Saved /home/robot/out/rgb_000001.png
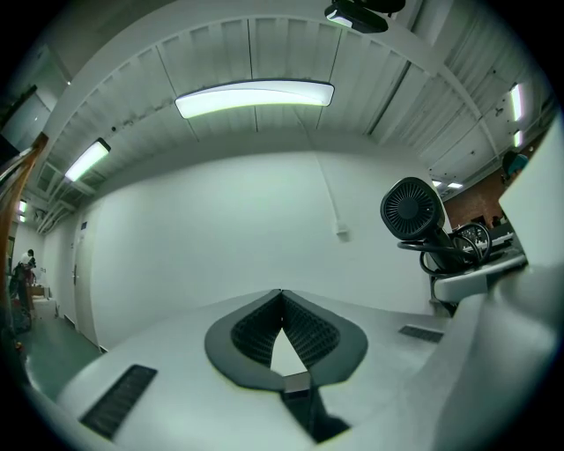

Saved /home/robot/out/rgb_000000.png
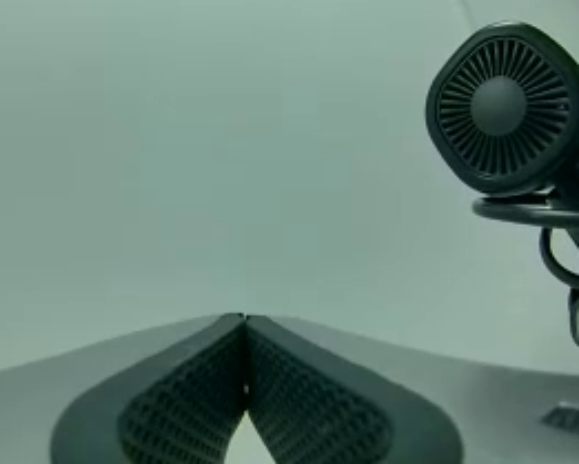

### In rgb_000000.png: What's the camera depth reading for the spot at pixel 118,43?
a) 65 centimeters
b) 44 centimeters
b) 44 centimeters

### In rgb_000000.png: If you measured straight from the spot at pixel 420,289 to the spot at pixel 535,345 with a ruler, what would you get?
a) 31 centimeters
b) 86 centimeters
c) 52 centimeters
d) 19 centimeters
a) 31 centimeters

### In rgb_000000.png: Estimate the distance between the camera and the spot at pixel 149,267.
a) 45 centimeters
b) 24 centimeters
a) 45 centimeters

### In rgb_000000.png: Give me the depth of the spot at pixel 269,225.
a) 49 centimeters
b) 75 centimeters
a) 49 centimeters

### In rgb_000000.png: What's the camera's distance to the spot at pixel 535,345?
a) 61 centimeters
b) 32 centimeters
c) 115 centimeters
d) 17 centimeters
a) 61 centimeters

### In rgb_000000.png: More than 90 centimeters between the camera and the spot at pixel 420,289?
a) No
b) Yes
a) No

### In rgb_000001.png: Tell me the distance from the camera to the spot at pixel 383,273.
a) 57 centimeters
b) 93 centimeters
b) 93 centimeters

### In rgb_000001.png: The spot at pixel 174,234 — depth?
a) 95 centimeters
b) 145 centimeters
a) 95 centimeters

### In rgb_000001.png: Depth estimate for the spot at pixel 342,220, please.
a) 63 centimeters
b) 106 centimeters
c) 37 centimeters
b) 106 centimeters

